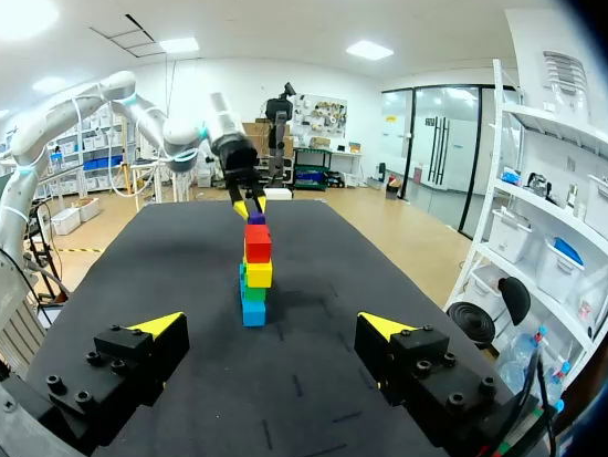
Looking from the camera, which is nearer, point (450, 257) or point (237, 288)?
point (237, 288)

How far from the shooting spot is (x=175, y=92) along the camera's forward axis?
3.385 m

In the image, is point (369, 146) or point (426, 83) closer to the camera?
point (426, 83)

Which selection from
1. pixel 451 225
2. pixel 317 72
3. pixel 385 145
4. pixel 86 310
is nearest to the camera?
pixel 86 310

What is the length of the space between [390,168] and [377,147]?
2.042 feet

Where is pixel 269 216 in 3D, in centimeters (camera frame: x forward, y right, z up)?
(71.1, -10.6, 3.8)

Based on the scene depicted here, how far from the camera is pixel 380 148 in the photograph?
197.69 inches

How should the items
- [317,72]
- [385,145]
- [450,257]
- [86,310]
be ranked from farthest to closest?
1. [385,145]
2. [317,72]
3. [450,257]
4. [86,310]

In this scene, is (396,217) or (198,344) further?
(396,217)

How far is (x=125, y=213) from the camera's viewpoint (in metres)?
2.472

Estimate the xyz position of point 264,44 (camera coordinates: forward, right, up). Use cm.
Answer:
(303.7, -56.6, 314.6)

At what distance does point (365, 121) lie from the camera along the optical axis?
4685 millimetres

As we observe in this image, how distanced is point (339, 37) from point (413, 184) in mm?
2953

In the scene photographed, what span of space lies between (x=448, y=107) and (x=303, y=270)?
13.657 ft

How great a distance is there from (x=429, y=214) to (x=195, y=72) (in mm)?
5065

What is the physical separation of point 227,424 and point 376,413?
0.161 meters

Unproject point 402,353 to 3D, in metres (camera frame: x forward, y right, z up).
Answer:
(0.063, 0.033, -0.040)

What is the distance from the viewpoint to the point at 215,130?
0.492m

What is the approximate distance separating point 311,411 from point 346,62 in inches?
196.05

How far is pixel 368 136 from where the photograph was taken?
483.1 centimetres

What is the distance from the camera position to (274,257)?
49.4 centimetres

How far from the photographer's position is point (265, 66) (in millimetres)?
3715

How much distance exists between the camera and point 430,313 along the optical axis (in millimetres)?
359
